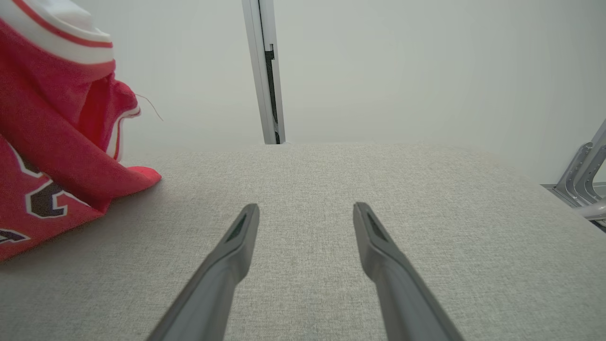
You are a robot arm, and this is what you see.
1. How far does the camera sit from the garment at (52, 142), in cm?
16.8
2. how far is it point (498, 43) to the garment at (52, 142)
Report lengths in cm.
81.1
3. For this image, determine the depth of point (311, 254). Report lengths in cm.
20.6
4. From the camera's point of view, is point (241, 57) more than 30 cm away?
yes
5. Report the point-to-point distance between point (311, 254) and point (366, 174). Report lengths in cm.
14.8
